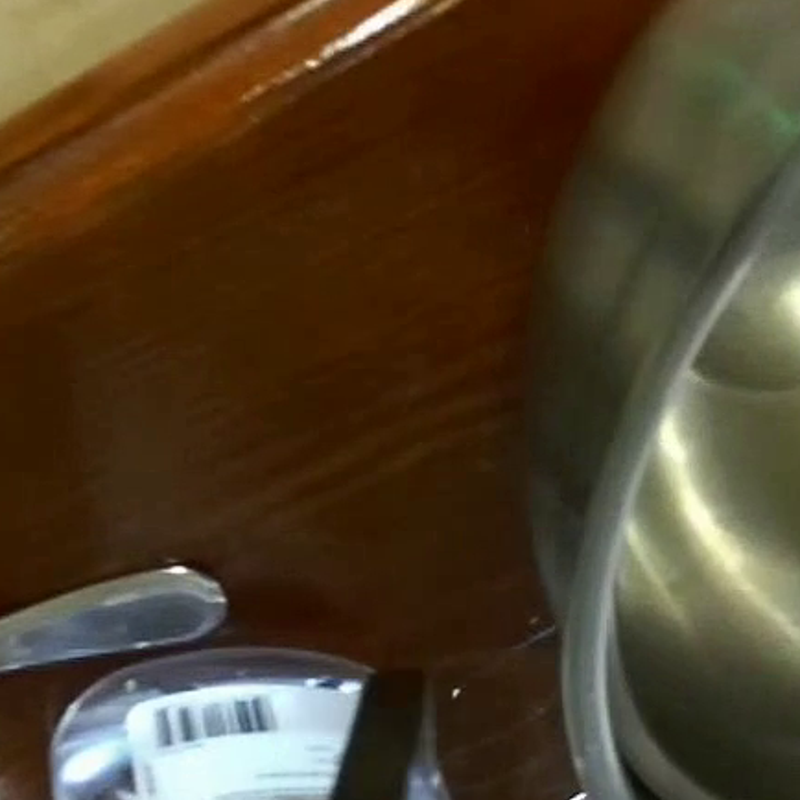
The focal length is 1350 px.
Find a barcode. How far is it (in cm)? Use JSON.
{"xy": [235, 716], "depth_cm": 34.1}
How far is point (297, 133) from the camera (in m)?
0.287
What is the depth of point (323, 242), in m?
0.304
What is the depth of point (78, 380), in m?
0.305
